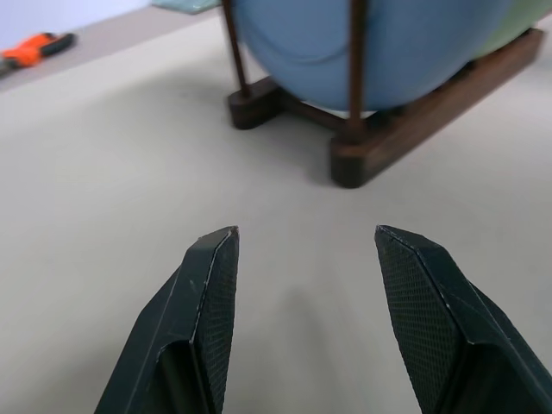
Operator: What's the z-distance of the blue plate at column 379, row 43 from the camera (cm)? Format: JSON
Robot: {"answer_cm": 13.9}
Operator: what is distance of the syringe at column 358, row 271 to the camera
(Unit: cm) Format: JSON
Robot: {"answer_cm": null}
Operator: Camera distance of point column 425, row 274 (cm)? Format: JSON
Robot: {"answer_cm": 7.1}
